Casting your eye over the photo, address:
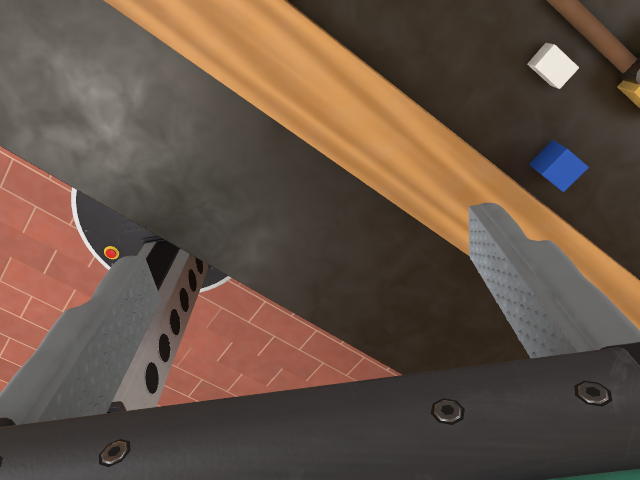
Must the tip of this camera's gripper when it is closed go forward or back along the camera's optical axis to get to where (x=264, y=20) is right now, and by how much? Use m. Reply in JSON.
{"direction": "forward", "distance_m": 0.470}

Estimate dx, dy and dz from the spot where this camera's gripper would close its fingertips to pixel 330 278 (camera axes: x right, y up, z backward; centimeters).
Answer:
(2.4, -6.7, -72.2)

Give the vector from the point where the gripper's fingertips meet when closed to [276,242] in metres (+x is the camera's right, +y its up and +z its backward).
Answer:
(-0.074, 0.001, -0.684)

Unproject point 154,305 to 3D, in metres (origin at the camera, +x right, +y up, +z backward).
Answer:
(-0.058, -0.023, -0.165)

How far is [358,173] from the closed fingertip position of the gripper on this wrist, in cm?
58.7

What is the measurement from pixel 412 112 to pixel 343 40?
0.481ft

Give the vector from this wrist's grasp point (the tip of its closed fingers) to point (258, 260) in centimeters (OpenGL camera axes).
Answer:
(-10.9, -3.2, -70.1)

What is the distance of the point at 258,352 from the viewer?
2.062 meters

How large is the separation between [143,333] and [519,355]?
0.976 m

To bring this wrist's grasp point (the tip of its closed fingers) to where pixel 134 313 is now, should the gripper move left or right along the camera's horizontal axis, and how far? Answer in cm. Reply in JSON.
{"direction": "left", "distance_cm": 5.4}

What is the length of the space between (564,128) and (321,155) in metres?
0.394

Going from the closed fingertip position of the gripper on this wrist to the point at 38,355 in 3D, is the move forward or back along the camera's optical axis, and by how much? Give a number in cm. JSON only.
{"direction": "back", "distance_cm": 4.6}

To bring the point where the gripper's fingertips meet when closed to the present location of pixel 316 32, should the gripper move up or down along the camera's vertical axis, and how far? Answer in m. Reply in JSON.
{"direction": "up", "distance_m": 0.288}

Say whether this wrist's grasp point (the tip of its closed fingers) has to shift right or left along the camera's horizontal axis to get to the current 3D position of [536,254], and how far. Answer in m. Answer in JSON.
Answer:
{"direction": "right", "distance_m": 0.061}

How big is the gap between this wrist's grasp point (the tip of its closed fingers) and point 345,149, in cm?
57.5

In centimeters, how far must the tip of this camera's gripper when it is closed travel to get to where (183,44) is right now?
58.4

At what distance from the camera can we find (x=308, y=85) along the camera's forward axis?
2.215ft

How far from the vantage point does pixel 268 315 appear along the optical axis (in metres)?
1.970

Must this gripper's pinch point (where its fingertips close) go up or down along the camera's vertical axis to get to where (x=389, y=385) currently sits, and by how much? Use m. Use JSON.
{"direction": "down", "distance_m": 0.018}

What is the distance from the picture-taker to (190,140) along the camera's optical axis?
76.0 cm
